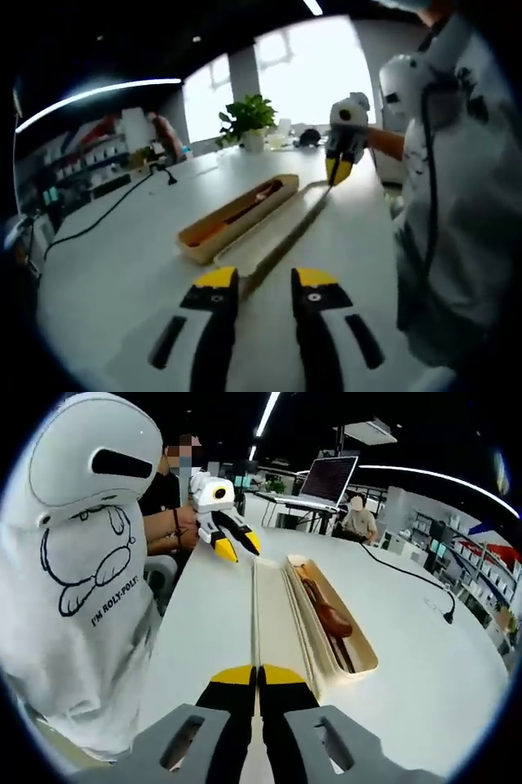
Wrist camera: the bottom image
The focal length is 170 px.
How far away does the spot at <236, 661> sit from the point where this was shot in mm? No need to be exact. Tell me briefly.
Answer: About 138mm.
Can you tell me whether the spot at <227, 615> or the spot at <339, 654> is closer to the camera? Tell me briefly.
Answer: Closer: the spot at <339, 654>
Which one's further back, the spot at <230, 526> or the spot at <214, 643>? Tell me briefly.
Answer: Probably the spot at <230, 526>.
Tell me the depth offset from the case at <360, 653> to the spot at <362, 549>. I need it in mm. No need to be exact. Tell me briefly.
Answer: Roughly 443mm.
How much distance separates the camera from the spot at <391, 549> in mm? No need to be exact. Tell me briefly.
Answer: Estimated at 2506mm.
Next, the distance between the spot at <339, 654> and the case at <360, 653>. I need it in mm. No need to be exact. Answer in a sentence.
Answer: It comes to 23mm.
